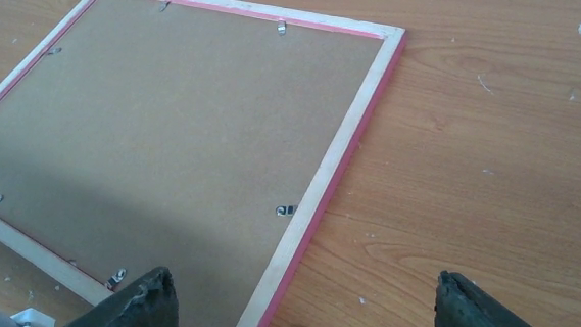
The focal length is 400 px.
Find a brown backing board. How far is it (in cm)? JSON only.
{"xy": [151, 145], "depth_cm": 38.8}
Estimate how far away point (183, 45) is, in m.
0.460
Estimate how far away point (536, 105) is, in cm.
32.6
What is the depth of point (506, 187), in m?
0.297
